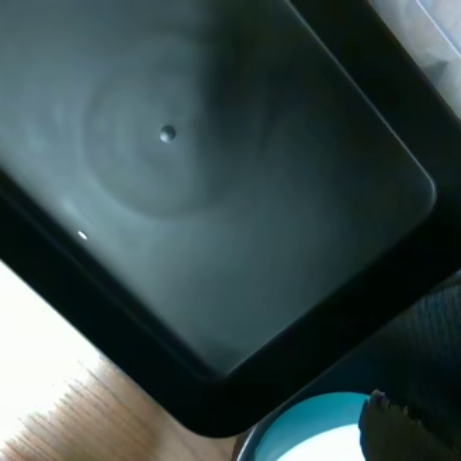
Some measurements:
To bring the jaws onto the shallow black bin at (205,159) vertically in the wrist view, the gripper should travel 1.2 cm up.
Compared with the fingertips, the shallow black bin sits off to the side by 2.2 cm right.
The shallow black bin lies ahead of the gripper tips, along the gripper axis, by 16.3 cm.
